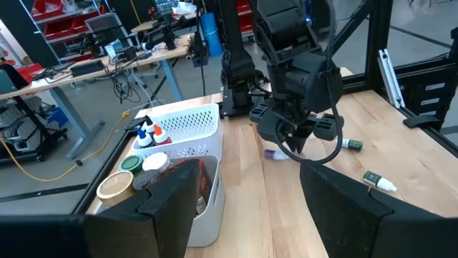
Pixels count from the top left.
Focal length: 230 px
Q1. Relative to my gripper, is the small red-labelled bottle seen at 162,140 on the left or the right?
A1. left

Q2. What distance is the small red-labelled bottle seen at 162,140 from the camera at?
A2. roughly 496 mm

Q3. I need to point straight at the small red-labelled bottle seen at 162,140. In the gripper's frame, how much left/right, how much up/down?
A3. left 157 mm; down 132 mm

